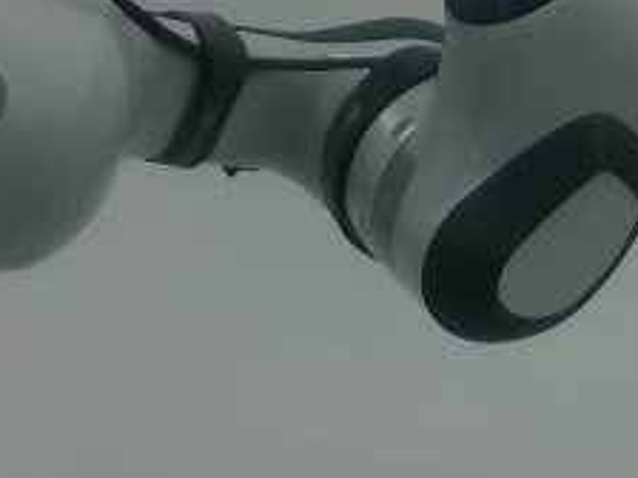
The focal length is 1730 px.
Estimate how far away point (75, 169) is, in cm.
57.9
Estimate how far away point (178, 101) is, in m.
0.715
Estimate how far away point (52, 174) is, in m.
0.573
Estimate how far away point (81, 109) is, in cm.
57.7
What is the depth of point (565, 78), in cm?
67.5
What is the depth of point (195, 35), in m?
0.714
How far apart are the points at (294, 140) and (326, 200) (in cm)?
3.1
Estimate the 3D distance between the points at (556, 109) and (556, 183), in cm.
2.9
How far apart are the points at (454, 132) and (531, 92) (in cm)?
3.5
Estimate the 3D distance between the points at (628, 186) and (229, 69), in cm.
17.4
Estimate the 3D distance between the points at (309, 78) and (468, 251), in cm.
12.4
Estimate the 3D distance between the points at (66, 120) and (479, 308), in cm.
20.0
